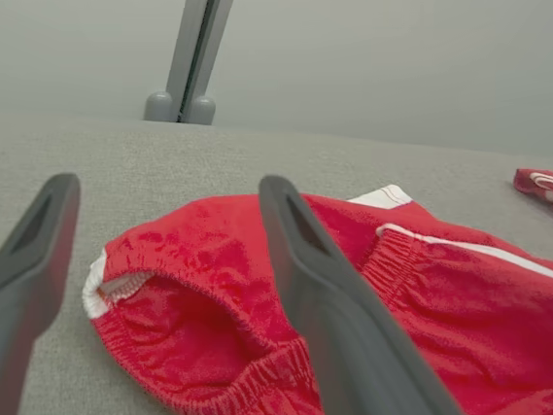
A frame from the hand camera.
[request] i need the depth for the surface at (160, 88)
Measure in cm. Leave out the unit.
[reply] 72.2
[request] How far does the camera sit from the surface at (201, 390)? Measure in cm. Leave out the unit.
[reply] 21.0
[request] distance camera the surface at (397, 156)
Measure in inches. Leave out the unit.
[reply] 19.5
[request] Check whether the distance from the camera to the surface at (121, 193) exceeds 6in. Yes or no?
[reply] Yes
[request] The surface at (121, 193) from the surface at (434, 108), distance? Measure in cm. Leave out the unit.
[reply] 72.8
